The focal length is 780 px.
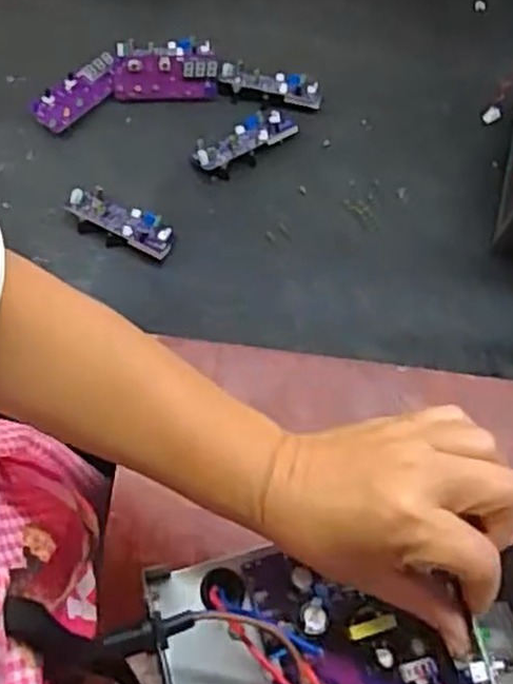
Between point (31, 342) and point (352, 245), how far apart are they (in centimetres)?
44.3

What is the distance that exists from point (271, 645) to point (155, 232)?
0.411m

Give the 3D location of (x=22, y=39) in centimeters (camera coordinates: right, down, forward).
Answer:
(-28.5, -36.8, 87.5)

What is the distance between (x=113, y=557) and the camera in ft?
2.070

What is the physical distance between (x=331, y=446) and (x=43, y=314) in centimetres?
17.3

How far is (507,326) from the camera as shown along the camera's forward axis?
766 millimetres

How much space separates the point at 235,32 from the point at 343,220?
0.867 ft

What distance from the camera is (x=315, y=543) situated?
1.444 ft

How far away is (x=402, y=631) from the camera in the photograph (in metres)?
0.478

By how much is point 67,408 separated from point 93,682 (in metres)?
0.257

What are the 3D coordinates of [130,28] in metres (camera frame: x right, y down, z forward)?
(-0.149, -0.370, 0.862)

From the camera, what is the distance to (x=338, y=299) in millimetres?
756

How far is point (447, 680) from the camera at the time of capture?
1.567ft

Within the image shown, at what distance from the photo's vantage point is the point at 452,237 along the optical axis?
795 mm

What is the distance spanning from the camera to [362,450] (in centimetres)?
43.7

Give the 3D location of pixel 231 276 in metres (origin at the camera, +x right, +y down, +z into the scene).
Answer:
(-0.026, -0.066, 0.756)

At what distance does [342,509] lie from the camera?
1.404ft

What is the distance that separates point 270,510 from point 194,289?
0.340 meters
